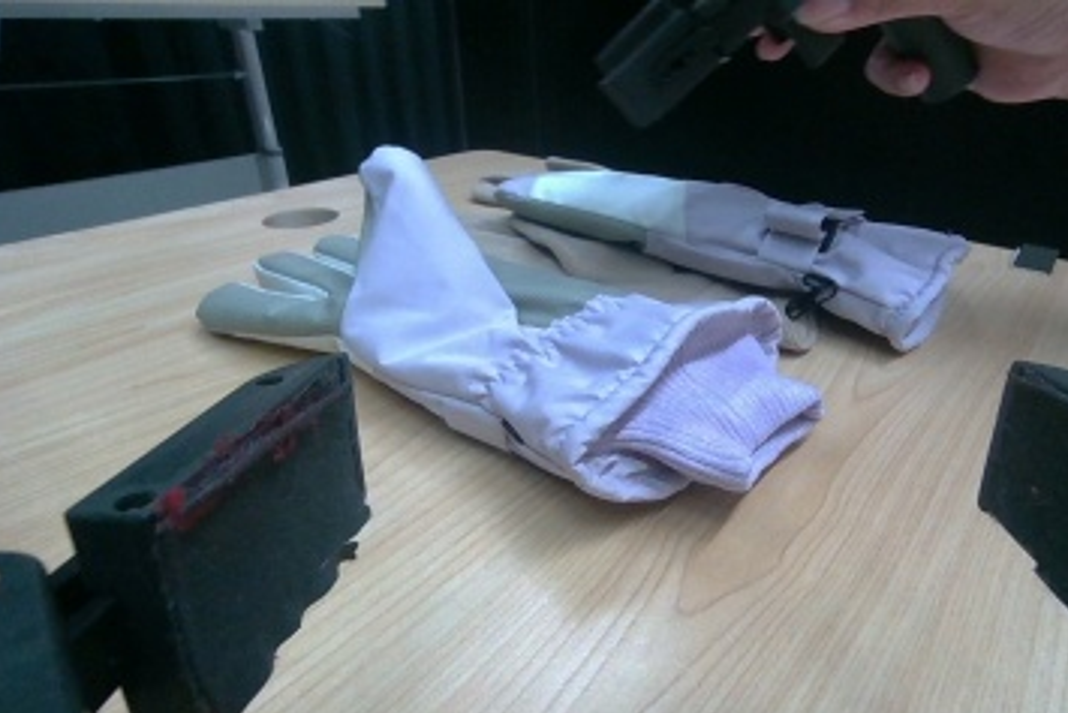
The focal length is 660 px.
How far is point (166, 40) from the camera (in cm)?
148.3
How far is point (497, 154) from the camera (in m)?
0.647
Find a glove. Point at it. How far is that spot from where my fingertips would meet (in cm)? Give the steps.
Where the fingertips would meet: pixel (666, 404), depth ≈ 11.4 cm
Glove: pixel (861, 269), depth ≈ 28.7 cm
Forward = object depth - fingertip depth = 28.7 - 11.4 = 17.3 cm
Right of the fingertips ≈ 10.1 cm
Down from the fingertips ≈ -4.8 cm
Distance = √(forward² + right² + down²) = √(17.3² + 10.1² + (-4.8)²) = 20.6 cm
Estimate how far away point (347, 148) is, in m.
1.862
